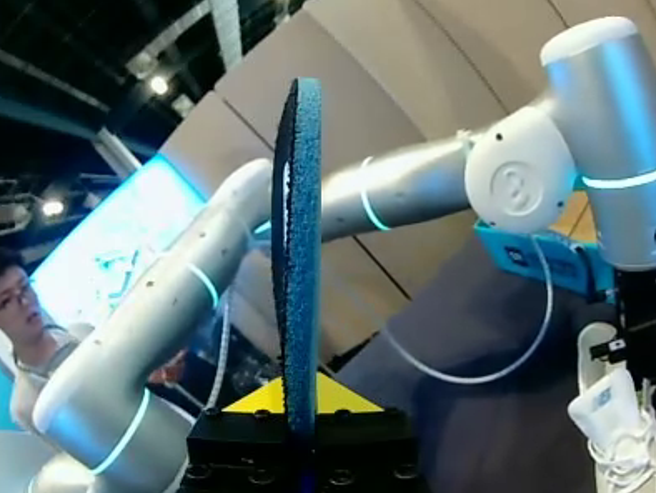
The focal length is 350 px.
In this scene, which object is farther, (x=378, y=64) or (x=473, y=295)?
(x=378, y=64)

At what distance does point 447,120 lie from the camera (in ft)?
6.205

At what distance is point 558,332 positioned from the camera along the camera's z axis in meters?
0.534

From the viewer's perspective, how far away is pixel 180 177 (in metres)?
1.771

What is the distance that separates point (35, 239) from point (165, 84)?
3772mm

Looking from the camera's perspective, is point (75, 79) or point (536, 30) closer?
point (536, 30)

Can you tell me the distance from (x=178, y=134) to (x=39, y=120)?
3832 millimetres

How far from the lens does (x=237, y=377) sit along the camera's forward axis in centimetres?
213.4

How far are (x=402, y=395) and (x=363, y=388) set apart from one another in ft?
0.466

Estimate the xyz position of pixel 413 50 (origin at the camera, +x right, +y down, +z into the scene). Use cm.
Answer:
(52.9, -116.6, 182.7)

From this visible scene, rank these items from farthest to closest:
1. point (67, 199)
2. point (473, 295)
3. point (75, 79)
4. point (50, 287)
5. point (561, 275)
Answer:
point (67, 199) > point (75, 79) > point (50, 287) > point (473, 295) > point (561, 275)

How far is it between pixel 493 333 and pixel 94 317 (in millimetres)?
1713

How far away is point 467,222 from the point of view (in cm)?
198.6

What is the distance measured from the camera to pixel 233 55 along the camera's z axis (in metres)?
5.700

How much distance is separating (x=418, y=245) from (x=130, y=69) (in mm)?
5492

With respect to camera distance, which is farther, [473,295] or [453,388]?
[473,295]

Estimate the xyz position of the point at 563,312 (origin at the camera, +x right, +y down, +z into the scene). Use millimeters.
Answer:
(455, 125, 557)

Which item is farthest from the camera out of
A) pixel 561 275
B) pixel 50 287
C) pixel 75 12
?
pixel 75 12

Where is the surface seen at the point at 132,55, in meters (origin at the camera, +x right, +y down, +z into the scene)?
(-3.154, -3.155, 4.481)

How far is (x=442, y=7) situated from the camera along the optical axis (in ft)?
6.012

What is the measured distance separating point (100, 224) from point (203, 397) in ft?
3.632

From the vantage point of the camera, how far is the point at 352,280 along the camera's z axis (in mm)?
2103

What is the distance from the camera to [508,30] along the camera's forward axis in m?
1.792
